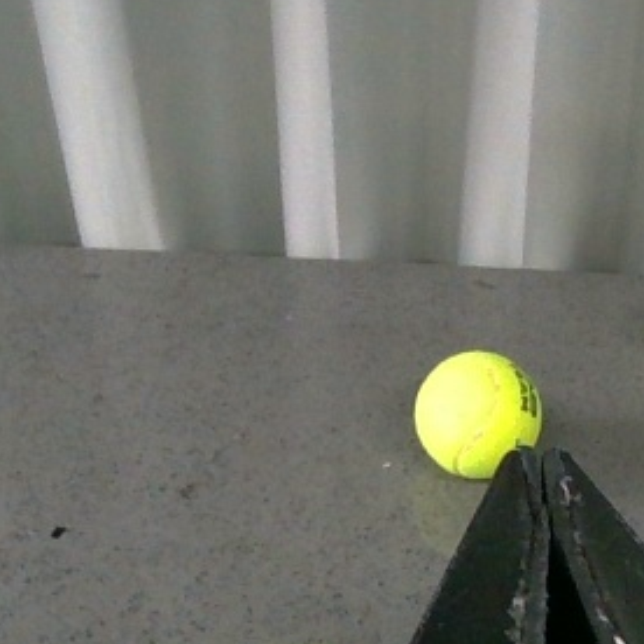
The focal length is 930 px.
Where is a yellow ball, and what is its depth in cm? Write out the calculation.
Position in the image: (477, 407)
Edges: (425, 449), (527, 375)
Apparent size = √((527 − 425)² + (449 − 375)²) = 126 px
Physical size ≈ 6.5 cm
Distance from the camera = focal length × physical size / apparent size = 930 × 6.5 / 126 = 48.0 cm
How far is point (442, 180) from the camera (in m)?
0.692
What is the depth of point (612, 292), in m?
0.688
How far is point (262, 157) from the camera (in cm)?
69.1
